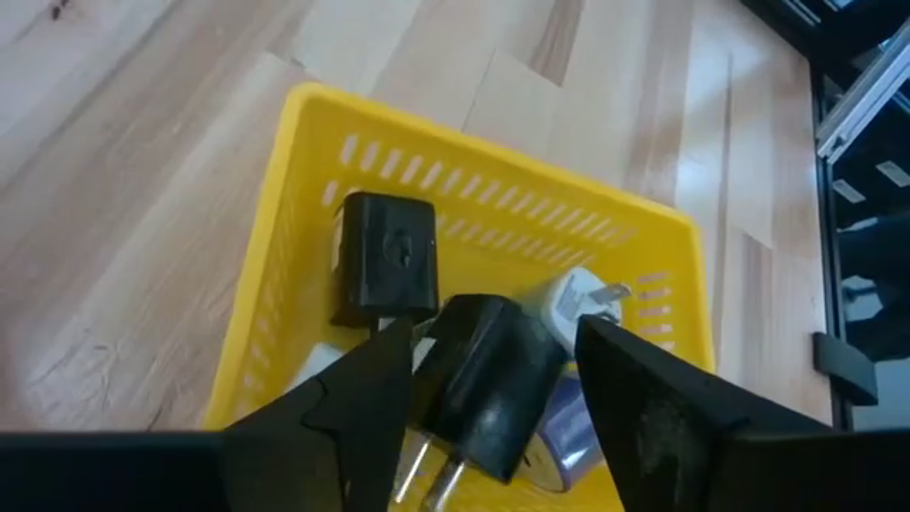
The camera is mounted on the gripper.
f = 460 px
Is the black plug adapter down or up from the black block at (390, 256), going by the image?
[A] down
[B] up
[A] down
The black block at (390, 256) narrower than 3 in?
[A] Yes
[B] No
[A] Yes
